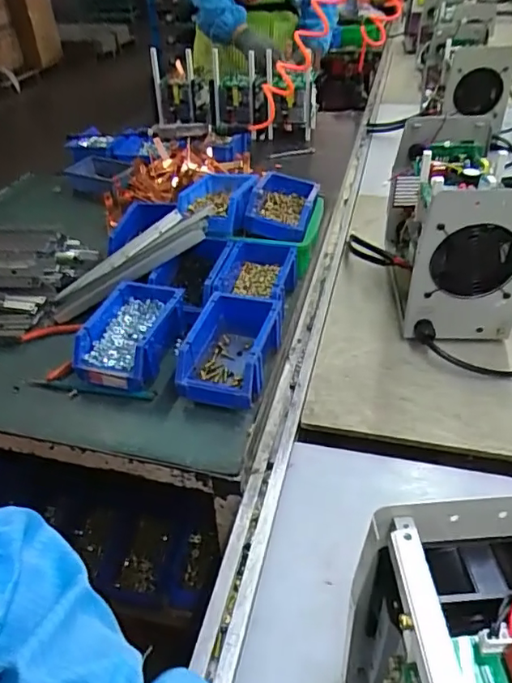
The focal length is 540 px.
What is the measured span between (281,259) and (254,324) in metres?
0.152

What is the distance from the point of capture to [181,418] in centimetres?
68.3

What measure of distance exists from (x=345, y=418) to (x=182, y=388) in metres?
0.212

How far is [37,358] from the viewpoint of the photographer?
0.783 metres

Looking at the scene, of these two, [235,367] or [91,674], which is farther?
[235,367]

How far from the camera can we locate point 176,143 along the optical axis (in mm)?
1295

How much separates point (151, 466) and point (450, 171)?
1.834 ft

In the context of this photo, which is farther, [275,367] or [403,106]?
[403,106]

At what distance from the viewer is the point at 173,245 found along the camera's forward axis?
853 millimetres

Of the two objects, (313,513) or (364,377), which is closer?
(313,513)

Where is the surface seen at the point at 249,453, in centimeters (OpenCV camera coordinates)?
(-0.8, 13.9, 66.4)

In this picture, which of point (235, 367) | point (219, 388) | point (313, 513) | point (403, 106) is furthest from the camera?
point (403, 106)

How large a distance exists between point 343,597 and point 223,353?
0.360 meters

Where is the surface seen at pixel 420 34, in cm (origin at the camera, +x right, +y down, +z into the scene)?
(53.5, -100.0, 175.3)

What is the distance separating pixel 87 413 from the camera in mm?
701

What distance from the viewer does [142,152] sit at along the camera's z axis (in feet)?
4.201

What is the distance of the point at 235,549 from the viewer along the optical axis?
557mm

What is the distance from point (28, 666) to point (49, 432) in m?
0.437

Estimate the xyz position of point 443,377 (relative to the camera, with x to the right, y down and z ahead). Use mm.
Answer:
(259, 50, 742)

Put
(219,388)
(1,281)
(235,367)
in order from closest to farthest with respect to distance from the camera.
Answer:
1. (219,388)
2. (235,367)
3. (1,281)

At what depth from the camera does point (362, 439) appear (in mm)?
667

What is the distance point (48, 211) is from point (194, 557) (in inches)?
33.42

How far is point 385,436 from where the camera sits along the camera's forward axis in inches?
26.30
